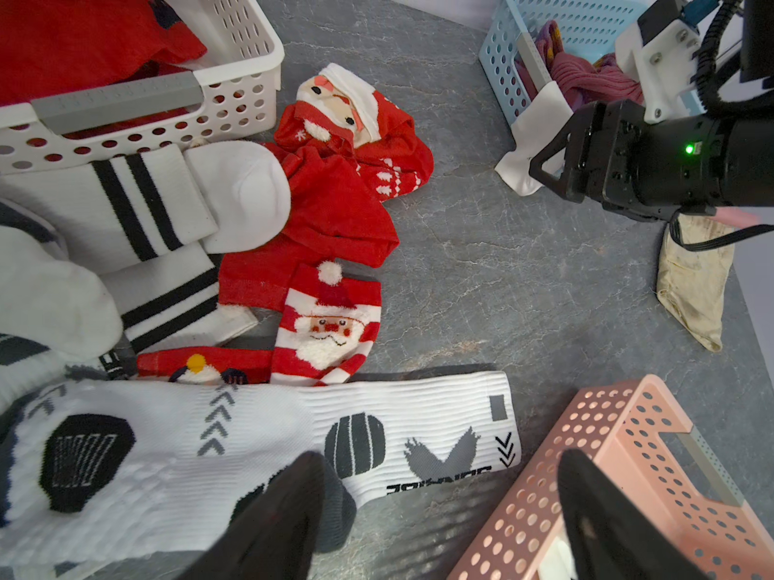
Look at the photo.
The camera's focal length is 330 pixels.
### Imagine looking back at the camera from the far side of the scene. Would the red fabric sock at (x=202, y=365) be on your right or left compared to the Santa sock at (x=331, y=315)?
right

### For someone facing the camera, would it be right to tell them the red fabric sock at (x=202, y=365) is on their right compared to the Santa sock at (x=331, y=315)?
yes

### The white basket at (x=244, y=117) sits toward which compass direction, west or east, if this photo was taken with the camera level and looking south?
east

